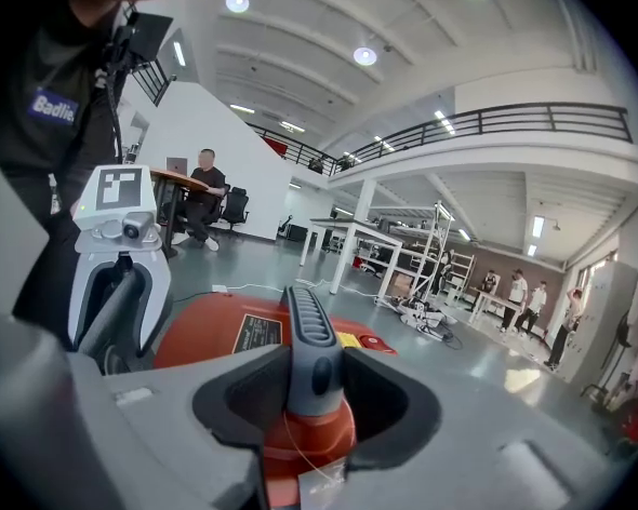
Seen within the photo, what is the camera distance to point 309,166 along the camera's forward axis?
582.1 centimetres

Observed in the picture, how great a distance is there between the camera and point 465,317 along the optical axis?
2875mm

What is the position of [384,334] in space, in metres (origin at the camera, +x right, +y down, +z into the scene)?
(0.439, 0.527, 0.975)

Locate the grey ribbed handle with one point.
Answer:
(309, 332)

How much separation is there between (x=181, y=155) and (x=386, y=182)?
5.028m

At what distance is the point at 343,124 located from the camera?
5.445 meters

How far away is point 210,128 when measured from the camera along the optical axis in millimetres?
2736

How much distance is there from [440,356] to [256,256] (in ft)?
7.558

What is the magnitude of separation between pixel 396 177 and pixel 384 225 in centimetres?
218.7

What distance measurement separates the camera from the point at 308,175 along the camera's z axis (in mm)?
5348

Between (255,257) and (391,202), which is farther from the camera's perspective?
(391,202)

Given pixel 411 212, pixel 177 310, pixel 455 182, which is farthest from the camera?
pixel 411 212

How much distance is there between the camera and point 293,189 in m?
6.232

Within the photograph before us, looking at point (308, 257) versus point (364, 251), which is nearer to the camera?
point (308, 257)

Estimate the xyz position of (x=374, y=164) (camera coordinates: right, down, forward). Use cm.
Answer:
(132.9, -217.5, 355.7)

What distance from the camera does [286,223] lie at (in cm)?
644.8

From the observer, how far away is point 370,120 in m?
4.299

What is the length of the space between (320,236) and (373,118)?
16.364ft
